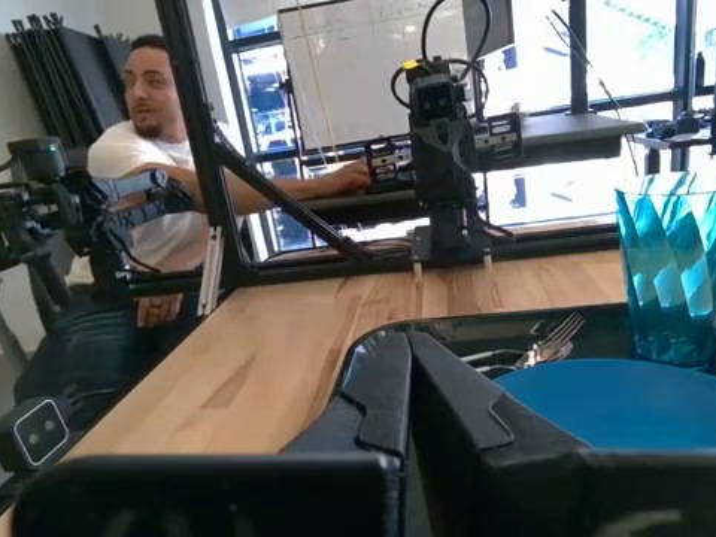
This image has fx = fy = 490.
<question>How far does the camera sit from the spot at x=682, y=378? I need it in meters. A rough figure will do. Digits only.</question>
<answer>0.36</answer>
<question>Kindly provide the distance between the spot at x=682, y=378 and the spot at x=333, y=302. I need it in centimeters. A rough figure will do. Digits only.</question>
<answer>43</answer>
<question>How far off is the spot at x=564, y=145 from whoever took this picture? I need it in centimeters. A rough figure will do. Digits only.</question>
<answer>98</answer>
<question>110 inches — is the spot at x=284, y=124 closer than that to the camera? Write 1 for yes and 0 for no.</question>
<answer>0</answer>
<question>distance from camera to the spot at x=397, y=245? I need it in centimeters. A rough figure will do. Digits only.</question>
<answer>83</answer>
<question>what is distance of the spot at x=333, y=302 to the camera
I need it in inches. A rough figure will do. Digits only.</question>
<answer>27</answer>
